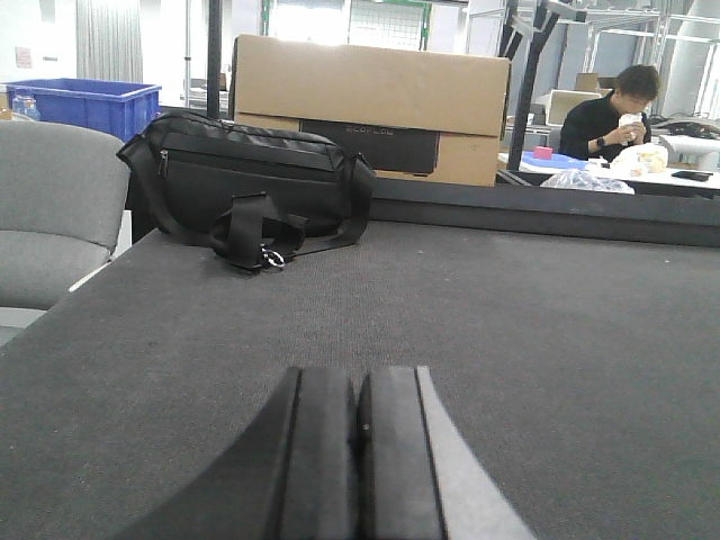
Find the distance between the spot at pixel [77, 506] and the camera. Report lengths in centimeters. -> Looks like 30.0 centimeters.
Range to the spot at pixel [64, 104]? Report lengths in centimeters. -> That's 138.2 centimeters.
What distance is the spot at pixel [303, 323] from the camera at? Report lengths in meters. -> Approximately 0.533 meters.
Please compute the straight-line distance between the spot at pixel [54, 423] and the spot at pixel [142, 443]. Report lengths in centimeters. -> Around 6.4 centimeters, point to point.
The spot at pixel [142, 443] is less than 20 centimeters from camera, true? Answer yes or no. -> No.
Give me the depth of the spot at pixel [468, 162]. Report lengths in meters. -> I'd estimate 0.934 meters.
